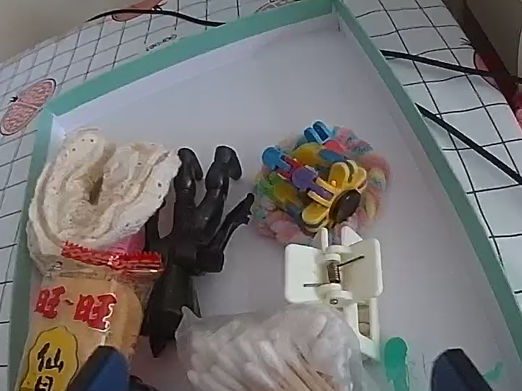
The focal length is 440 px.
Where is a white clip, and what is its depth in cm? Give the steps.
Pixel: (336, 276)
Edge pixels: (284, 292), (381, 292)
Span in pixels = 381 − 284 = 97 px
Physical span ≈ 3.3 cm
Depth = focal length × physical span ÷ span in pixels = 440 × 3.3 ÷ 97 = 15.0 cm
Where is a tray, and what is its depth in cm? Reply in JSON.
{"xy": [265, 75], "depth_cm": 27.6}
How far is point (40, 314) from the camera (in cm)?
15.3
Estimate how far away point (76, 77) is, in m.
0.353
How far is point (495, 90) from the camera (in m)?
0.234
